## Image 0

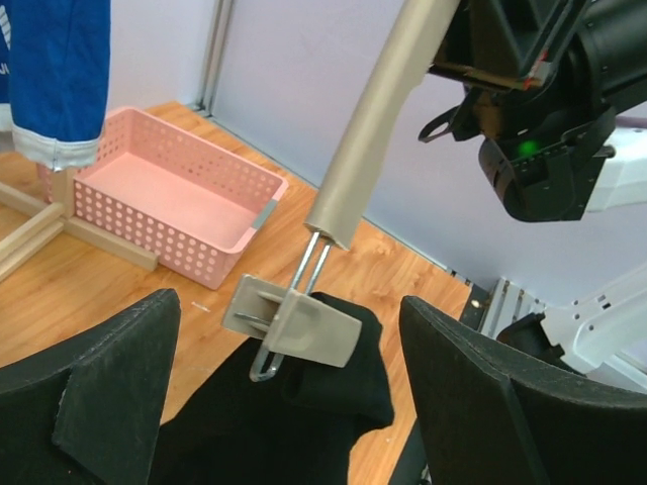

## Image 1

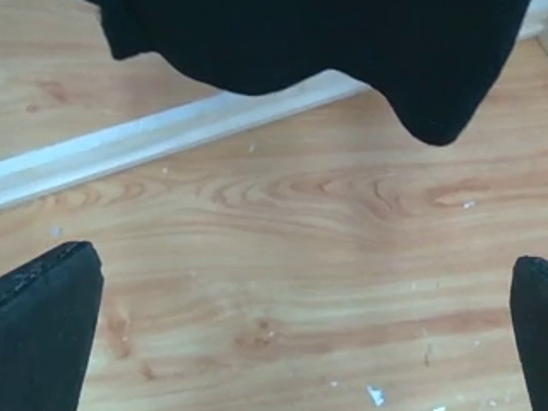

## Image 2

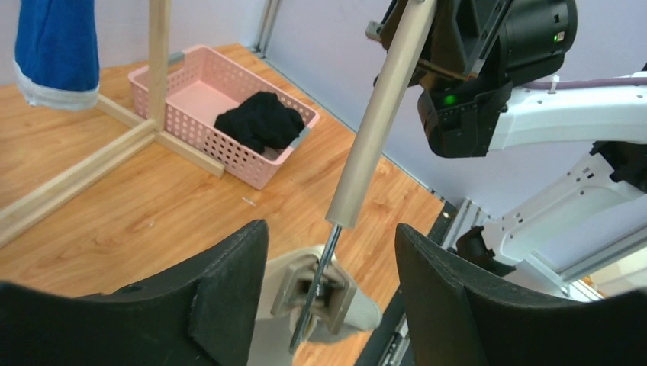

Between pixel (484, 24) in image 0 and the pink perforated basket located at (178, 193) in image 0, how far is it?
22.8 inches

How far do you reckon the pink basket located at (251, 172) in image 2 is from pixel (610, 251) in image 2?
30.5 inches

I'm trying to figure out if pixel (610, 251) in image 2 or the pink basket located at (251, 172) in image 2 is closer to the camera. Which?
the pink basket located at (251, 172) in image 2

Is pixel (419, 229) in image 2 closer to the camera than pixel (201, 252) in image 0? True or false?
false

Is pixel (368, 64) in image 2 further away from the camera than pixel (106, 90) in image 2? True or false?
true

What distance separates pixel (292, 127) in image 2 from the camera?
24.0 inches

